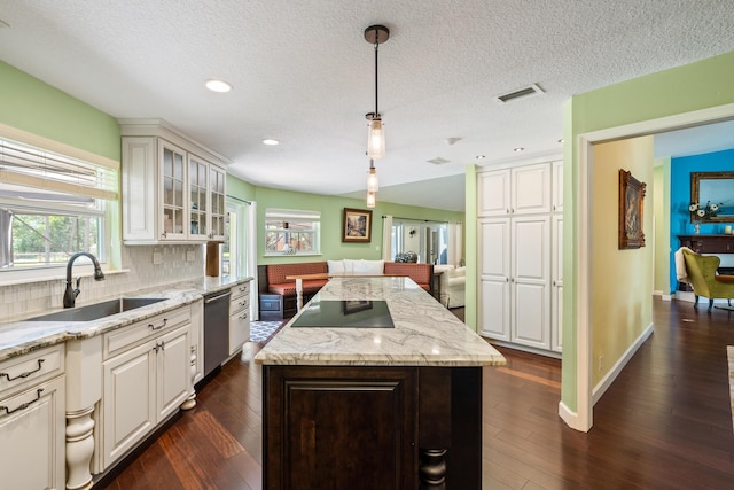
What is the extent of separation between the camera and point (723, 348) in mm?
3629

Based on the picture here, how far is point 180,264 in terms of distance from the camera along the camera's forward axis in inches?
131

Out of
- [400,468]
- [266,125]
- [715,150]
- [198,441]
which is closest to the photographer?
[400,468]

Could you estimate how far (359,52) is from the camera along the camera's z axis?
164 centimetres

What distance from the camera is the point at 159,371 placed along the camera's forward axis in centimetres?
209

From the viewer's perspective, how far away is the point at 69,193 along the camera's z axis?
2123mm

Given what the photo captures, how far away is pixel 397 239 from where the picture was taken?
28.3ft

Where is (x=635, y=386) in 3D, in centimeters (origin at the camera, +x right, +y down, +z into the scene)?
(238, 125, 279)

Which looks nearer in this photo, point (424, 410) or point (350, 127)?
point (424, 410)

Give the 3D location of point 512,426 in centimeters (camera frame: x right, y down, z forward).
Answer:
(102, 127, 222)

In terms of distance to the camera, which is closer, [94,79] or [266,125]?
[94,79]

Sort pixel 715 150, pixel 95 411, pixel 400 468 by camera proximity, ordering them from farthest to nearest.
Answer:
1. pixel 715 150
2. pixel 95 411
3. pixel 400 468

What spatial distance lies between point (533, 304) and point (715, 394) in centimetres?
150

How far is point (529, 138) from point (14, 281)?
12.9 ft

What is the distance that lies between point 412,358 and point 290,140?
260cm

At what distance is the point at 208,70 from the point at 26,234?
156 centimetres

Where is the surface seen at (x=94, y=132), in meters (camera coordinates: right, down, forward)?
(-2.03, -0.84, 2.36)

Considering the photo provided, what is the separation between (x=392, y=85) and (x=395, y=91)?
0.08 meters

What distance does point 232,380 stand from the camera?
9.87ft

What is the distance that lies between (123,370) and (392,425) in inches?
63.5

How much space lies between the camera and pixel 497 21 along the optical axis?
4.66 feet

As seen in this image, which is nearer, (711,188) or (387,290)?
(387,290)

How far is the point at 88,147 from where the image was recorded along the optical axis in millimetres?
2314
